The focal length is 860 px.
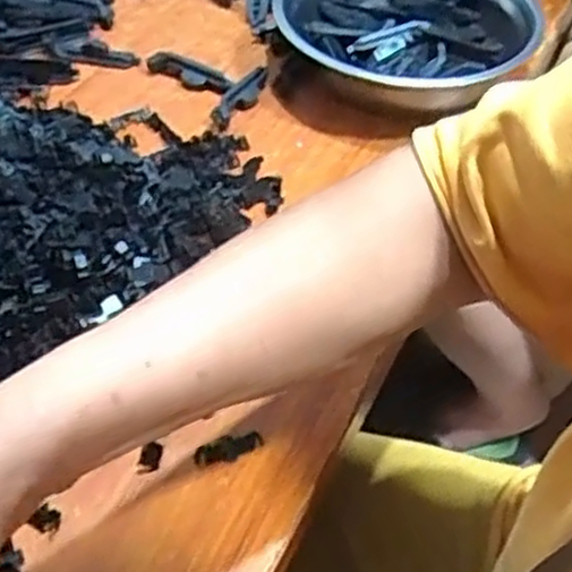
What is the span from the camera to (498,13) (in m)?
0.711

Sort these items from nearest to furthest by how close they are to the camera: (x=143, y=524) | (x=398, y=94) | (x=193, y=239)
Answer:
(x=143, y=524)
(x=193, y=239)
(x=398, y=94)

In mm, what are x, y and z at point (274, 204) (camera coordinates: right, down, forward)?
(-8, -56, 589)

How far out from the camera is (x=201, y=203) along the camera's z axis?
0.567 metres

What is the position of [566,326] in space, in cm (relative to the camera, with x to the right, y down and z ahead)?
(12.9, 1.9, 38.9)

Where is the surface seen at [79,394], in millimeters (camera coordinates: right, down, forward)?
(-72, 38, 310)

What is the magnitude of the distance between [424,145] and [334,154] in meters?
0.251

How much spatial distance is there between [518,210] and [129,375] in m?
0.165

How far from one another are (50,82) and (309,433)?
371 millimetres

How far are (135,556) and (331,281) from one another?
166mm

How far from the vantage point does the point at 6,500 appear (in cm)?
29.6

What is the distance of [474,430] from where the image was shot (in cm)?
108.7

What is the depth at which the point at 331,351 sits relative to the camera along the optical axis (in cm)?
36.0

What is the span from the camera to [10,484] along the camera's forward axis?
296 millimetres

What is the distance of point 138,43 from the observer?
719mm

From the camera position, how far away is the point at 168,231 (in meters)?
0.534

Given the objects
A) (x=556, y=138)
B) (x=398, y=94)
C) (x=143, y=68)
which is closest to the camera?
(x=556, y=138)

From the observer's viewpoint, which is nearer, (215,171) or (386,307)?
(386,307)

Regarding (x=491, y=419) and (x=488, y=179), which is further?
(x=491, y=419)

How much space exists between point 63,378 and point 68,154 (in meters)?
0.248

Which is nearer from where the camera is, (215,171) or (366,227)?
(366,227)

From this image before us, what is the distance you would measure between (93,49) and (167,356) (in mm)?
457

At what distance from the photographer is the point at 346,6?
0.706 meters
